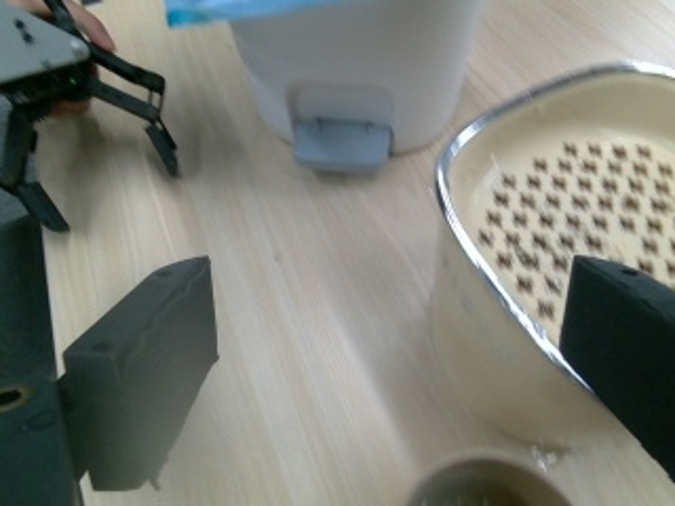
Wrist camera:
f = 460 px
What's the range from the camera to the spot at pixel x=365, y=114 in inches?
Close to 12.7 inches.
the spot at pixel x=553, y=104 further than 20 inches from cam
no
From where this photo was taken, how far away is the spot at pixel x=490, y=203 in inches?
8.0 inches.
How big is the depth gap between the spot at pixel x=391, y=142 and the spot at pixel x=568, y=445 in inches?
The spot at pixel x=391, y=142 sits 3.5 inches further back.
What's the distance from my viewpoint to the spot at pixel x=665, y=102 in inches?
It's about 8.0 inches away.
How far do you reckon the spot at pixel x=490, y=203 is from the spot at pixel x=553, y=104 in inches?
That's roughly 2.1 inches.
